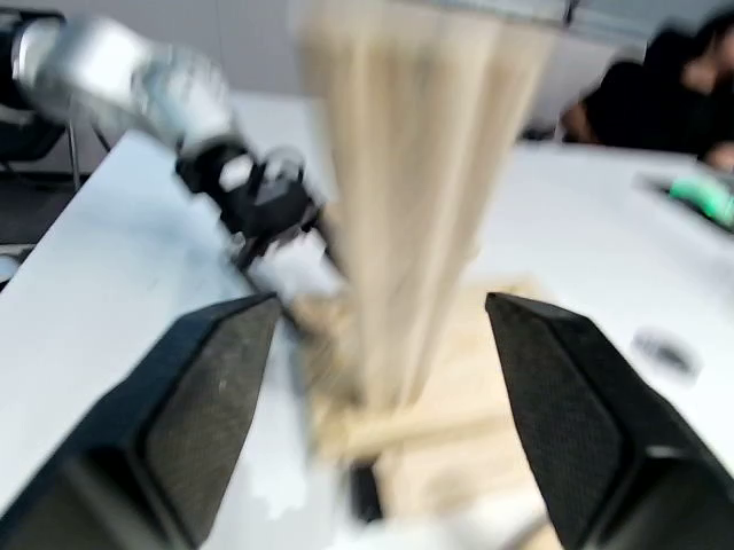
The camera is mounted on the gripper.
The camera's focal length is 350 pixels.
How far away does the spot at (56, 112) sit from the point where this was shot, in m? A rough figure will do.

0.28 meters

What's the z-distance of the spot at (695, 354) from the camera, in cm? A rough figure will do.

34 centimeters

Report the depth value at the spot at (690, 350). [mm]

339 millimeters

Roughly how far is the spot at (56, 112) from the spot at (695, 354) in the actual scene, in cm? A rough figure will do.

61 centimeters

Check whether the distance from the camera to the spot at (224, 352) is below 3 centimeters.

no

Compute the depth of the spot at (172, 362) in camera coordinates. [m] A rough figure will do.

0.06 meters

